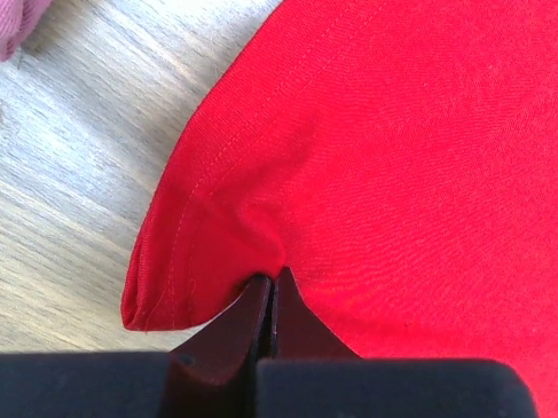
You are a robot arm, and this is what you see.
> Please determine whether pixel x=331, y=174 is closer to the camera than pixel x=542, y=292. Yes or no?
Yes.
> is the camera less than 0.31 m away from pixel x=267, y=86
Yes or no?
Yes.
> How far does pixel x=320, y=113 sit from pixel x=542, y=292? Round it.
0.12 m.
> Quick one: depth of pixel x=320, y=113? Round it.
0.13 m.
